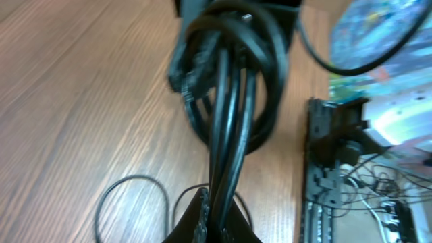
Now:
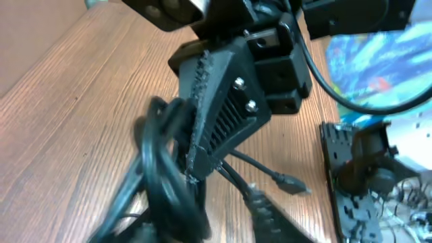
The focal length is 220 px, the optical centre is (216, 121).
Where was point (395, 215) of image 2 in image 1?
[365, 200]
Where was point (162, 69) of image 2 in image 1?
[162, 23]
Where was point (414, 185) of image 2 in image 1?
[390, 177]
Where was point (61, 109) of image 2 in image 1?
[57, 46]
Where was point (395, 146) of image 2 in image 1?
[367, 120]
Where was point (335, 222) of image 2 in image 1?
[303, 188]
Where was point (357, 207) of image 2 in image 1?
[325, 177]
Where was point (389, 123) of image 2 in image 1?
[369, 99]
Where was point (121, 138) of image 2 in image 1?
[113, 84]
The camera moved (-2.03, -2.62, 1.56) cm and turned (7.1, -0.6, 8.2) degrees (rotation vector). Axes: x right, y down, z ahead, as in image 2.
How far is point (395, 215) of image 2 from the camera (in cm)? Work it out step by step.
In image 1: (365, 200)
Lens distortion: small
With the camera's turn undone = (365, 200) rotated by (-7.1, 0.6, -8.2) degrees = (388, 209)
Shift in x = 388 − 395 = -7 px, too small to triangulate
Estimated depth ≈ 119.1 cm
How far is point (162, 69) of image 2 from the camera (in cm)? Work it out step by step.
In image 1: (162, 23)
Lens distortion: small
With the camera's turn undone = (162, 23) rotated by (-7.1, 0.6, -8.2) degrees = (156, 62)
Shift in y = 62 − 69 = -7 px, too small to triangulate
Estimated depth ≈ 59.1 cm
